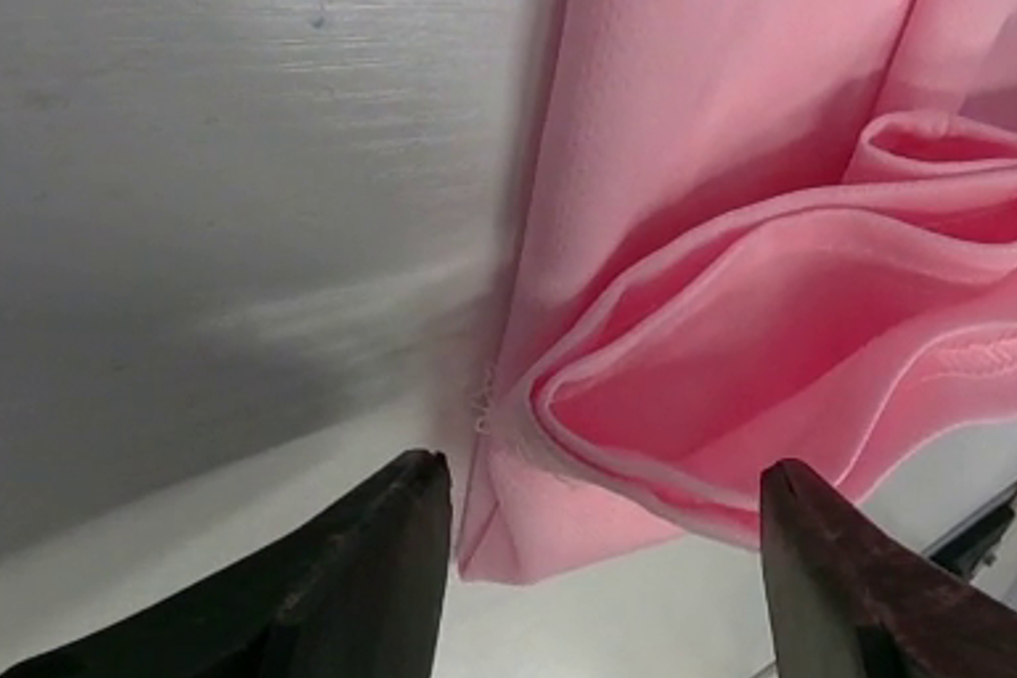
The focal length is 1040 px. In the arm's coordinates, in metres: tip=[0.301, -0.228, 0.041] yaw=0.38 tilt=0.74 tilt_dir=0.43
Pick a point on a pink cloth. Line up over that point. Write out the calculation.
Pink cloth: at (848, 207)
Where the gripper would land: (486, 350)
Error right in the image ~ 0.071 m
Error up in the image ~ -0.005 m (as if seen from straight overhead; perspective puts the point's pixel above the landing spot)
Image right, in the arm's axes = (cos(yaw), sin(yaw)) = (cos(0.38), sin(0.38)) = (0.929, 0.371)
Image up, in the arm's axes = (-sin(yaw), cos(yaw)) = (-0.371, 0.929)
Move = error right * image right + error up * image up = 0.071 * (0.929, 0.371) + (-0.005) * (-0.371, 0.929) = (0.068, 0.022) m
New position = tip + move = (0.301, -0.228) + (0.068, 0.022) = (0.369, -0.206) m
Length of the move = sqrt(0.068**2 + 0.022**2) = 0.071 m
Lined up before the move (within 0.02 m)? 0.071 >= 0.02, so no
